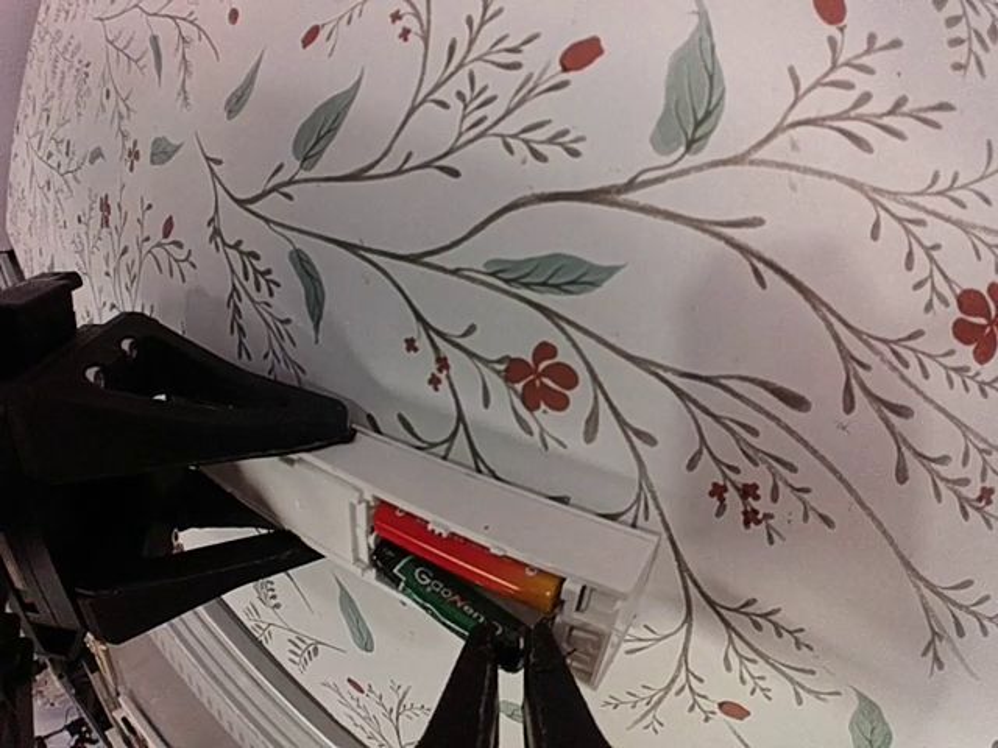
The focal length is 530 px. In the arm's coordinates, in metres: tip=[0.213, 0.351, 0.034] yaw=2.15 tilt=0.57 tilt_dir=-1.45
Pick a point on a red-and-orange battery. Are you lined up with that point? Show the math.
Red-and-orange battery: at (504, 575)
Where the gripper would land: (526, 622)
Offset right in the picture ≈ -0.005 m
Offset up in the picture ≈ 0.010 m
Picture right, in the arm's axes = (cos(yaw), sin(yaw)) = (cos(2.15), sin(2.15)) = (-0.547, 0.837)
Picture up, in the arm's axes = (-sin(yaw), cos(yaw)) = (-0.837, -0.547)
Move = offset right × picture right + offset up × picture up = -0.005 × (-0.547, 0.837) + 0.010 × (-0.837, -0.547) = (-0.006, -0.010) m
New position = tip + move = (0.213, 0.351) + (-0.006, -0.010) = (0.207, 0.341) m
Length of the move = √((-0.006)² + (-0.010)²) = 0.012 m
Lined up (within 0.02 m)? 0.012 < 0.02, so yes
